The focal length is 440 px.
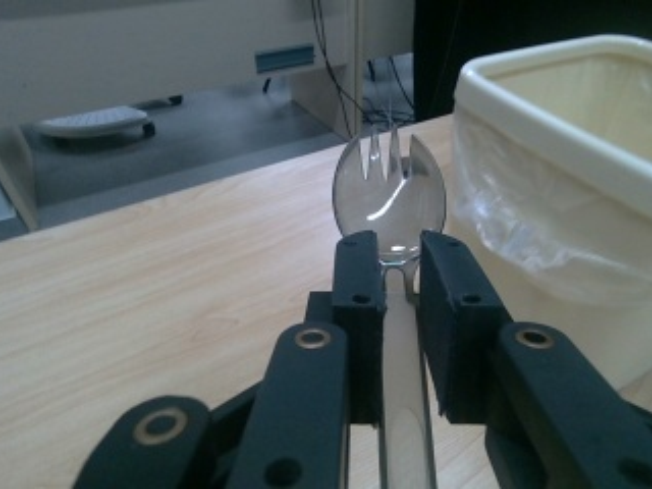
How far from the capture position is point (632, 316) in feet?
0.644

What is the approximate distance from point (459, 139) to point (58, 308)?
0.290 metres

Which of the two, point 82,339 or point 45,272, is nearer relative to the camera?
point 82,339

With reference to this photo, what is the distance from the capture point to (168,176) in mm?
1635

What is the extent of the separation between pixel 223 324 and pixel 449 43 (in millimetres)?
1352

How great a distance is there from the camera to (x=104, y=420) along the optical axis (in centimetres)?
24.8

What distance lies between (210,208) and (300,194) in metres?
0.083

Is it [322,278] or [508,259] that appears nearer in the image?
[508,259]

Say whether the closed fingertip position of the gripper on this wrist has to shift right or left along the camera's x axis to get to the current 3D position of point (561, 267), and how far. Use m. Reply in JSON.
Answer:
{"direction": "right", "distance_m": 0.093}

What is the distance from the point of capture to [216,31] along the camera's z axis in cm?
133.5

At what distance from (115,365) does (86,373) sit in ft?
0.052

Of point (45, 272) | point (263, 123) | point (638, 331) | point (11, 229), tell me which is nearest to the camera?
point (638, 331)

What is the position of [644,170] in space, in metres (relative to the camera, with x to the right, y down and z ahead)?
(0.122, -0.028, 0.160)

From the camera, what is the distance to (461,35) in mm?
1341

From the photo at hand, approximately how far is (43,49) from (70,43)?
0.064m

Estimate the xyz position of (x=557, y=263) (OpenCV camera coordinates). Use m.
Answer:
(0.108, 0.009, 0.200)

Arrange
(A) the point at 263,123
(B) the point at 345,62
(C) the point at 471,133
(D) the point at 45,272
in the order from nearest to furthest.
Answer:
(C) the point at 471,133
(D) the point at 45,272
(B) the point at 345,62
(A) the point at 263,123

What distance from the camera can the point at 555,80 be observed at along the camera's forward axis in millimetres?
285

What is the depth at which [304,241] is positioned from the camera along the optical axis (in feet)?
1.208

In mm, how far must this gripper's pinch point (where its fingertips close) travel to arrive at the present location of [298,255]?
246

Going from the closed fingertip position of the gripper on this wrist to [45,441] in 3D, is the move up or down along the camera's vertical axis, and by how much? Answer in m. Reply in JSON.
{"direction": "down", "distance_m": 0.097}

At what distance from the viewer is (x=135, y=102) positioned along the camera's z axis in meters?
1.346

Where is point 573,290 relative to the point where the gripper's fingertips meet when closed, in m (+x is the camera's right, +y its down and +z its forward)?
(0.101, 0.015, 0.092)

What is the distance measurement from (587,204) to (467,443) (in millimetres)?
137

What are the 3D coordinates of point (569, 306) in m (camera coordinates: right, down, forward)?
(0.123, 0.032, 0.216)

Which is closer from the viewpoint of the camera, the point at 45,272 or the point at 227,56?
the point at 45,272

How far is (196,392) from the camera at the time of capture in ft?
0.854
